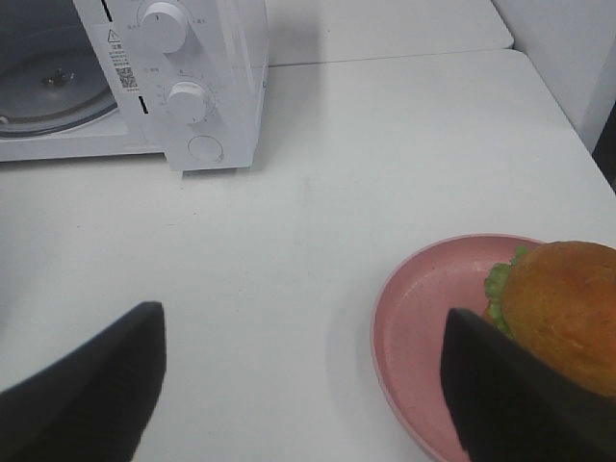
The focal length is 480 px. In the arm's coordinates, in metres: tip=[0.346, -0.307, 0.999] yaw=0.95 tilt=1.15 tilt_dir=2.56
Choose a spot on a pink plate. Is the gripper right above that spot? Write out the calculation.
Pink plate: pixel (423, 337)
Going straight down, the gripper lands: below the image
Error right in the image ≈ 0.076 m
Error up in the image ≈ 0.133 m
Image right, in the arm's axes = (cos(yaw), sin(yaw)) = (cos(0.95), sin(0.95)) = (0.582, 0.813)
Image up, in the arm's axes = (-sin(yaw), cos(yaw)) = (-0.813, 0.582)
Move = error right × image right + error up × image up = 0.076 × (0.582, 0.813) + 0.133 × (-0.813, 0.582) = (-0.064, 0.139) m
New position = tip + move = (0.346, -0.307) + (-0.064, 0.139) = (0.282, -0.168) m
Length of the move = √((-0.064)² + 0.139²) = 0.153 m
Lined up (within 0.02 m)? 0.153 ≥ 0.02, so no
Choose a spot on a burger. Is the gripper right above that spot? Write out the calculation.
Burger: pixel (563, 308)
Going straight down, the gripper lands: below the image
Error right in the image ≈ 0.142 m
Error up in the image ≈ 0.097 m
Image right, in the arm's axes = (cos(yaw), sin(yaw)) = (cos(0.95), sin(0.95)) = (0.582, 0.813)
Image up, in the arm's axes = (-sin(yaw), cos(yaw)) = (-0.813, 0.582)
Move = error right × image right + error up × image up = 0.142 × (0.582, 0.813) + 0.097 × (-0.813, 0.582) = (0.004, 0.172) m
New position = tip + move = (0.346, -0.307) + (0.004, 0.172) = (0.350, -0.135) m
Length of the move = √(0.004² + 0.172²) = 0.172 m
Lined up (within 0.02 m)? 0.172 ≥ 0.02, so no
